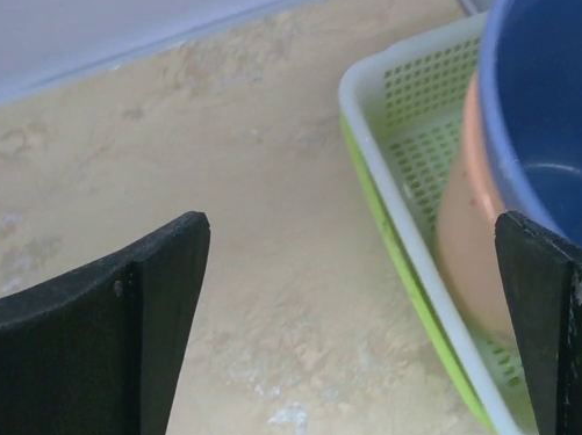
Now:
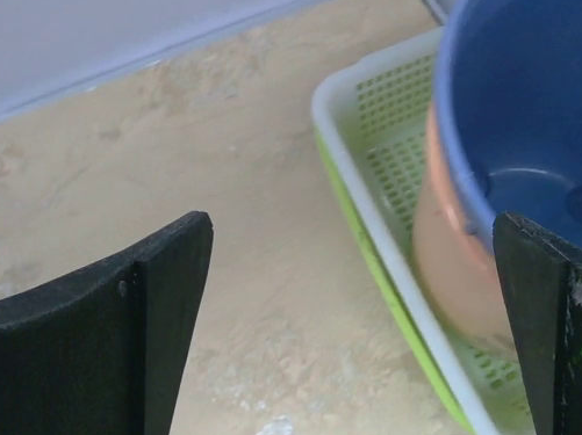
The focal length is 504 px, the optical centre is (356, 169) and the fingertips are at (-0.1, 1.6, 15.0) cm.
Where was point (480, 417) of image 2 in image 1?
[500, 413]
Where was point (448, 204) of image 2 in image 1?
[485, 193]
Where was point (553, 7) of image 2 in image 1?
out of view
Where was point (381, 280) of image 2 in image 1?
[403, 270]
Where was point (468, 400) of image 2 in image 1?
[488, 396]
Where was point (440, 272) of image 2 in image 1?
[466, 264]
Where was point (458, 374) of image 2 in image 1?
[478, 368]
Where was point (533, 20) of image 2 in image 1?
[575, 9]
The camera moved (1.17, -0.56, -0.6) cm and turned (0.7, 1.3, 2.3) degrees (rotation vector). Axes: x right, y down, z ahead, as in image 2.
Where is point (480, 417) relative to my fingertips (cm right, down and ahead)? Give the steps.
In image 1: (500, 413)
Lens distortion: small, but there's too little parallax to triangulate reliably
Estimated depth ≈ 34.5 cm
Right of the camera ≈ 8.6 cm
Down from the camera ≈ 17.2 cm
From the fingertips = (right, down, depth) − fingertips = (8.6, 17.2, 34.5) − (-0.1, 1.6, 15.0) = (8.7, 15.6, 19.5) cm
Between the fingers? no
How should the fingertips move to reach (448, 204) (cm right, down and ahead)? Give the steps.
In image 1: (485, 193)
Lens distortion: small
With the camera's turn undone = (485, 193) rotated by (-0.7, -1.3, -2.3) degrees = (474, 194)
Disparity in x = 474 − 448 = 26 px
Pixels from centre = 474 − 356 = 118 px
Depth = (focal length × move right − pixels from centre × move ahead) ÷ disparity = (504 × 1.17 − 118 × (-0.6)) ÷ 26 = (589.68 − (-70.8)) ÷ 26 = 660.48 ÷ 26 = 25.4 cm
Right of the camera = (x − centre x) × depth ÷ focal length = (448 − 356) × 25.4 ÷ 504 = 4.6 cm
Down from the camera = (y − centre y) × depth ÷ focal length = (204 − 169) × 25.4 ÷ 504 = 1.8 cm
From the fingertips = (right, down, depth) − fingertips = (4.6, 1.8, 25.4) − (-0.1, 1.6, 15.0) = (4.7, 0.2, 10.4) cm
Between the fingers? no
